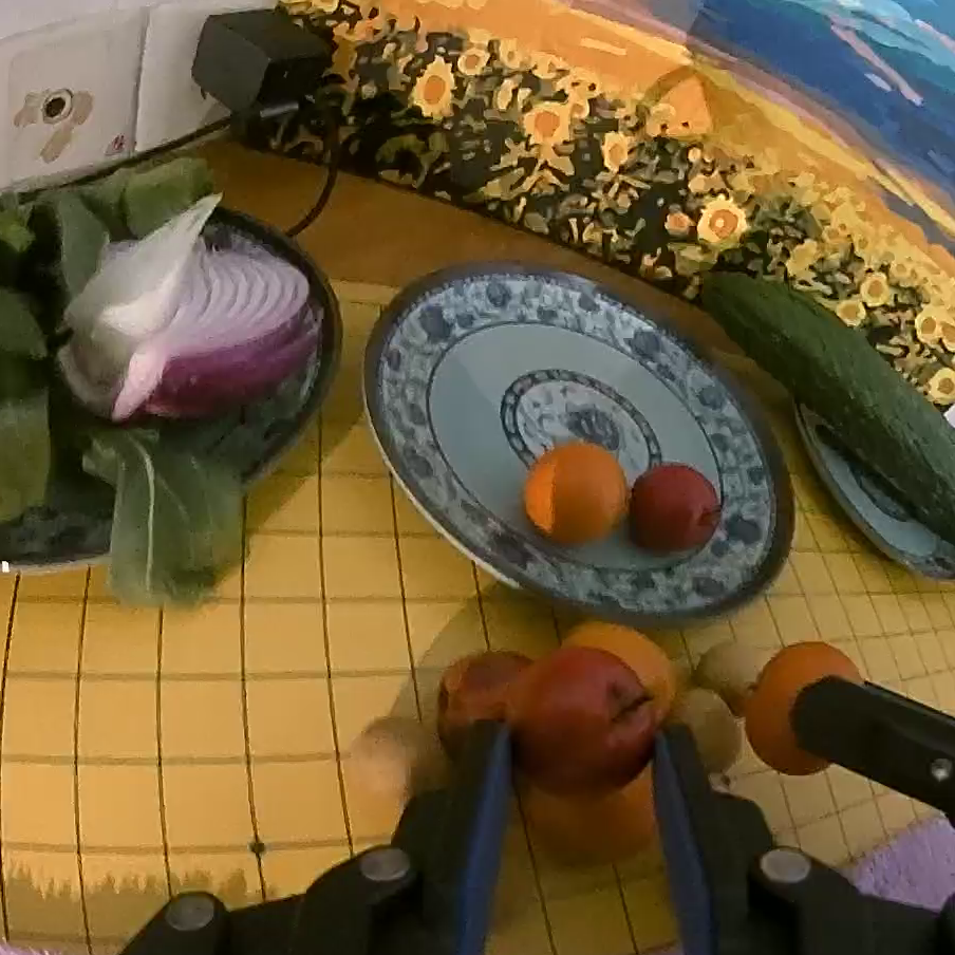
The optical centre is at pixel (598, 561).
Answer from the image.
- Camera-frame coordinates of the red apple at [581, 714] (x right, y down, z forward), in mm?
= 1, 25, 116
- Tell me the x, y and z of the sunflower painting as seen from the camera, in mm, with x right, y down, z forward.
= 167, -255, 233
